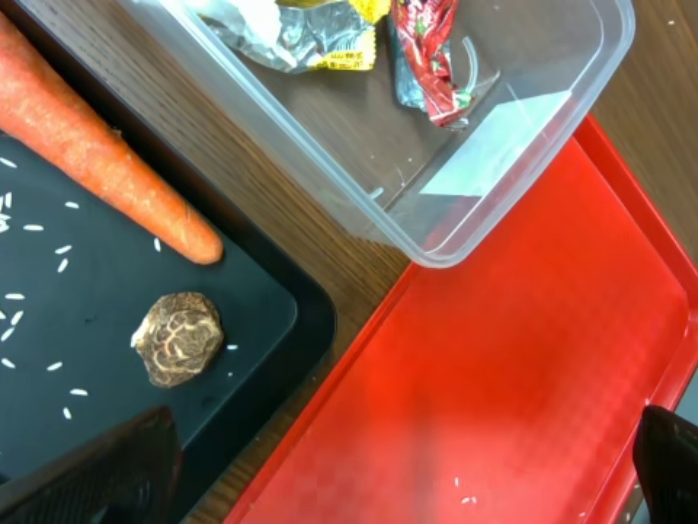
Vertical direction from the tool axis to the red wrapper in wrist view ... up
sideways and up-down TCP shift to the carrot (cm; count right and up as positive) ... (-15.4, +5.5)
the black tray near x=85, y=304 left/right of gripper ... left
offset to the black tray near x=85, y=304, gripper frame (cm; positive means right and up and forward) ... (-15.6, -4.4, +12.1)
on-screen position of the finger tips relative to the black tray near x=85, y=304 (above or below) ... below
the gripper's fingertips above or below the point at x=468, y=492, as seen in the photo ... above
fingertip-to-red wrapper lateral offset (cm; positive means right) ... +0.6
